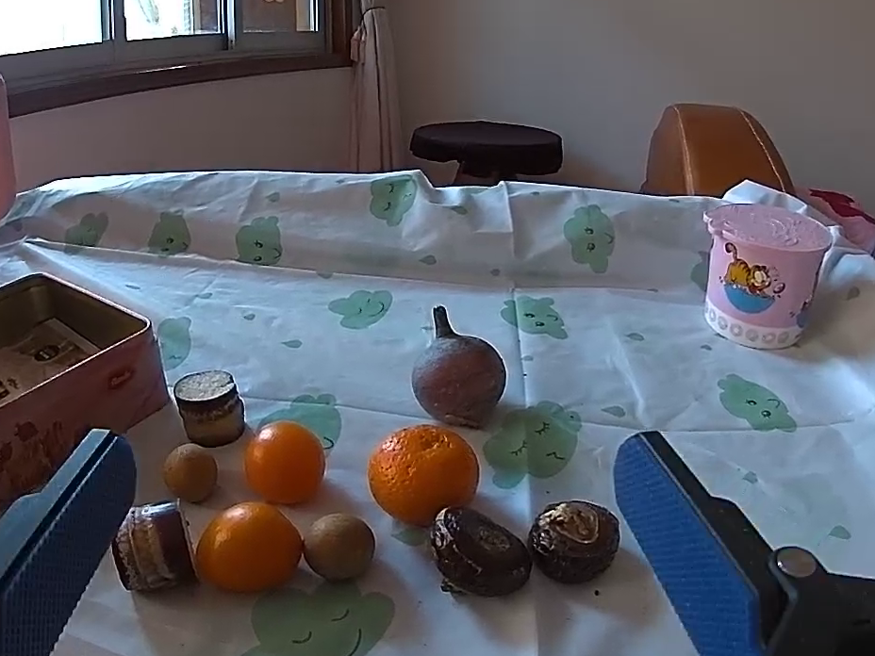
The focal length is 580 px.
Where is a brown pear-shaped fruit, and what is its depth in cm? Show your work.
Location: (458, 373)
Opposite edges: (420, 357), (505, 385)
Size in the image = sqrt((505 - 420)**2 + (385 - 357)**2) = 89 px
Physical size ~ 4.6 cm
Depth = focal length * physical size / size in the image = 580 * 4.6 / 89 = 30.0 cm
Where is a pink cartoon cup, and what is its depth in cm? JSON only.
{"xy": [767, 254], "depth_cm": 32.6}
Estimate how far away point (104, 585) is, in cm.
18.7
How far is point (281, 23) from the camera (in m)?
2.217
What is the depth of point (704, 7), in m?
1.944
